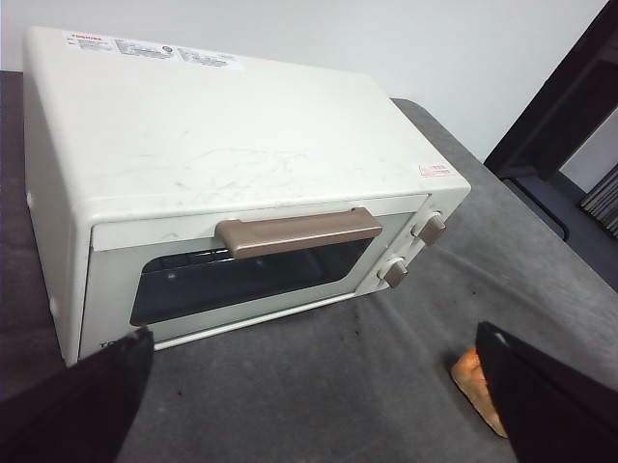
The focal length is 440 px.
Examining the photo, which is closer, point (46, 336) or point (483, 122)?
point (46, 336)

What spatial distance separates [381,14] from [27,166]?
74.2 cm

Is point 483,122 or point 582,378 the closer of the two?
point 582,378

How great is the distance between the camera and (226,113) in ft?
1.167

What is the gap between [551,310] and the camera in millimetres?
729

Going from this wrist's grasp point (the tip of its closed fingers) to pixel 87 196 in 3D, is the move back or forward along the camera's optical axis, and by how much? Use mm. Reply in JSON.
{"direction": "forward", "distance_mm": 119}

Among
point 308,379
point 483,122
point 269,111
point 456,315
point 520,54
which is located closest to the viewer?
point 269,111

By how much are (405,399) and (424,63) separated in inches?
34.36

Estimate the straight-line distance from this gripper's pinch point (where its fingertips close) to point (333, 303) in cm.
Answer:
42.5

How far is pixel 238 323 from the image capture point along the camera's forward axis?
43.1cm

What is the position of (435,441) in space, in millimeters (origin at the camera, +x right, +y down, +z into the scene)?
(126, 222, 466)

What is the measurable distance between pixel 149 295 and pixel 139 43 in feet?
0.712

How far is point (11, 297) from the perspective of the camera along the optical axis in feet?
1.289

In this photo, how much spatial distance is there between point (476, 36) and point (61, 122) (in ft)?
3.631

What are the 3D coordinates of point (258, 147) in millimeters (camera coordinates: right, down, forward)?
(-45, -66, 341)

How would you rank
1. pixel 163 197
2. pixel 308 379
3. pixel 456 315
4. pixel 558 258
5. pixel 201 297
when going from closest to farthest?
pixel 163 197 → pixel 201 297 → pixel 308 379 → pixel 456 315 → pixel 558 258

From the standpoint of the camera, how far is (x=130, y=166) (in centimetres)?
27.1

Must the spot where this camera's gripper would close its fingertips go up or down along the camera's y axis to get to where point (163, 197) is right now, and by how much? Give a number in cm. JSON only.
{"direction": "up", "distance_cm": 5.1}

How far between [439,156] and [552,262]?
0.520 m

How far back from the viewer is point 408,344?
0.546 m

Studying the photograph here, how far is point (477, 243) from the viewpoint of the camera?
30.80 inches

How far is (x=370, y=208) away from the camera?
379 millimetres

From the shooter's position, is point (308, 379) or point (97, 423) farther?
point (308, 379)

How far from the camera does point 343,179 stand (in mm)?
358

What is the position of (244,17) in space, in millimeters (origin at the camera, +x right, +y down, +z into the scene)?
(-118, -355, 730)

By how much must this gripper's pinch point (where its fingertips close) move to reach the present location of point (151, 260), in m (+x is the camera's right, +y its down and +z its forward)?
(-0.109, -0.011, 0.165)

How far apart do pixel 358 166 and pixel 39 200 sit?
265 mm
